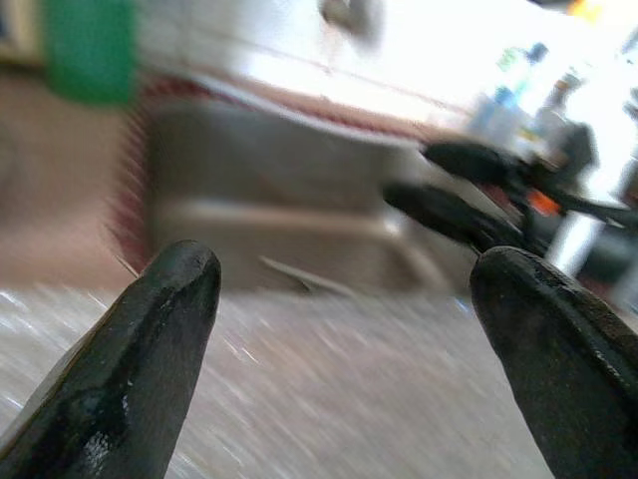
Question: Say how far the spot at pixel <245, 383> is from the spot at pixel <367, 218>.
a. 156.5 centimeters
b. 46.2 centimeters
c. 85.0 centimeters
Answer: b. 46.2 centimeters

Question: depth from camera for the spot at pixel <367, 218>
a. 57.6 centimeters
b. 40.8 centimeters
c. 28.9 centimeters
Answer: a. 57.6 centimeters

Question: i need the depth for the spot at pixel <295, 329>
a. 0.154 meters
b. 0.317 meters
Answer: a. 0.154 meters

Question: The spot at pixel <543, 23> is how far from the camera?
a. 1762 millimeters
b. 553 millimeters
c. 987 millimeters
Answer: b. 553 millimeters

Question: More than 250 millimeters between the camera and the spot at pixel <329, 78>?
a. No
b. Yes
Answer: b. Yes

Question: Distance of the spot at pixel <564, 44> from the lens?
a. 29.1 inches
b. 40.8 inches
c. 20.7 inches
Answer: c. 20.7 inches

